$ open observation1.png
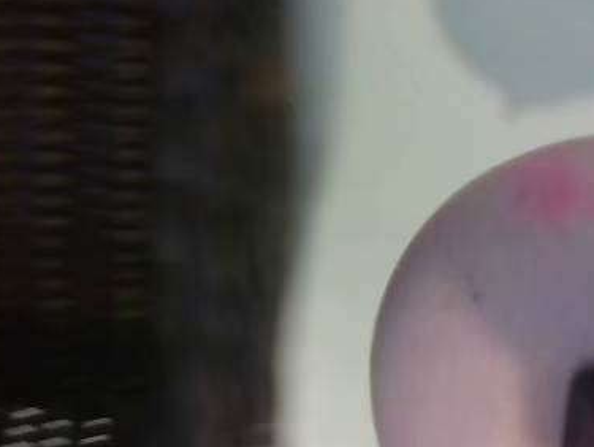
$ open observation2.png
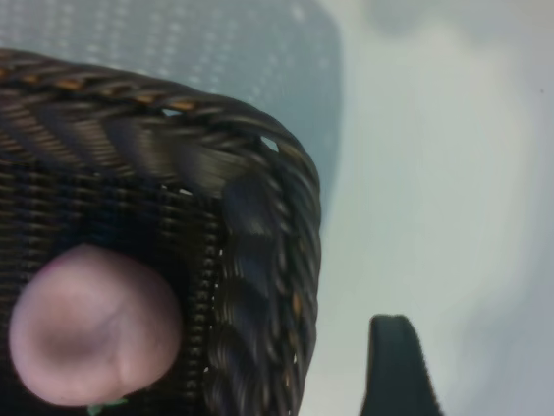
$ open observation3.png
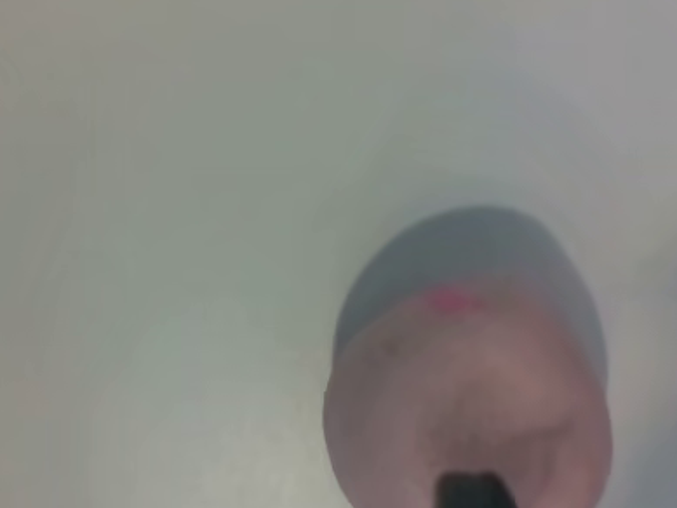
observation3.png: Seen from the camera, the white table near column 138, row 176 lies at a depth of 25.5 centimetres.
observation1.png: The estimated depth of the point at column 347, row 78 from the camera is 22.5 centimetres.
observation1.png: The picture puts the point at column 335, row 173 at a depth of 22.8 centimetres.
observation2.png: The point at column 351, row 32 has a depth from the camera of 27.4 centimetres.
